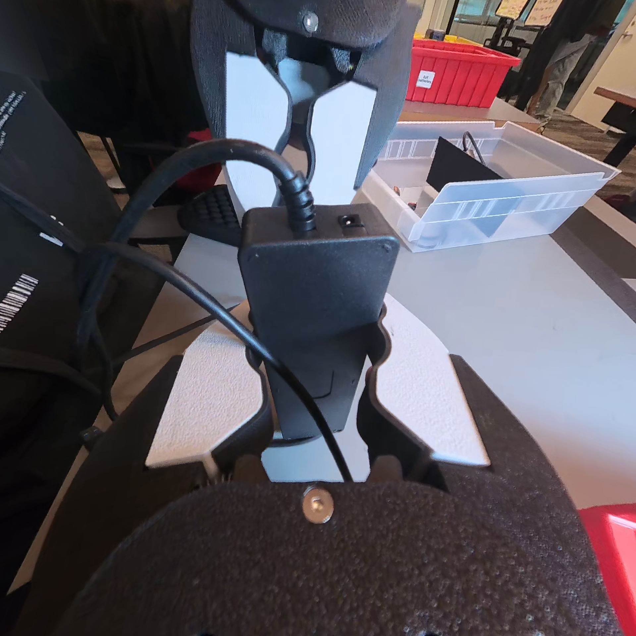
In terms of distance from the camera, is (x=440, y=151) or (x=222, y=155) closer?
(x=222, y=155)

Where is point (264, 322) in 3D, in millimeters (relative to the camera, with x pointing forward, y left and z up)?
(94, 19, -2)

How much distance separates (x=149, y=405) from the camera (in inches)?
2.87

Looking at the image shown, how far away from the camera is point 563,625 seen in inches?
1.47

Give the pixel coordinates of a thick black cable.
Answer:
(223, 155)

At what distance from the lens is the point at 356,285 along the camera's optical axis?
8.8cm

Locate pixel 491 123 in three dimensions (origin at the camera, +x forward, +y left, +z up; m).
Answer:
(0.469, -0.305, 0.341)

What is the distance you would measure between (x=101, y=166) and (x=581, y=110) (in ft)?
20.71

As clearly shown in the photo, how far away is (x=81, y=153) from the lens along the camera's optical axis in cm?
25.5

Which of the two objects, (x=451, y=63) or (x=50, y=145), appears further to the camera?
(x=451, y=63)

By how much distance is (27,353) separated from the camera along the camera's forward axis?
0.17 m

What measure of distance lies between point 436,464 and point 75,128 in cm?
46.2

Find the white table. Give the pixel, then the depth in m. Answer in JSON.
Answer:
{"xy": [499, 327], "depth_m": 0.300}

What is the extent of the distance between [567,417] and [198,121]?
1.563 ft

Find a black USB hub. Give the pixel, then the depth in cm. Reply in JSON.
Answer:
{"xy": [316, 275], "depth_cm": 8.2}

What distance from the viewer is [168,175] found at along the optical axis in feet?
0.22

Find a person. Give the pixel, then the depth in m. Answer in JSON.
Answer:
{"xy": [557, 69], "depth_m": 2.563}

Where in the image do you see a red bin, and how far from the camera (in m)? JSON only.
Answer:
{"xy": [457, 76], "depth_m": 0.683}

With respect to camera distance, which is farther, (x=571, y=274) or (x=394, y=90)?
(x=571, y=274)

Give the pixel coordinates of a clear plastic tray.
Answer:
[499,203]

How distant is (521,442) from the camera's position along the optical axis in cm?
6.4

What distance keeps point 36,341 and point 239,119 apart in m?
0.21

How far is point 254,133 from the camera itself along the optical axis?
4.71 inches
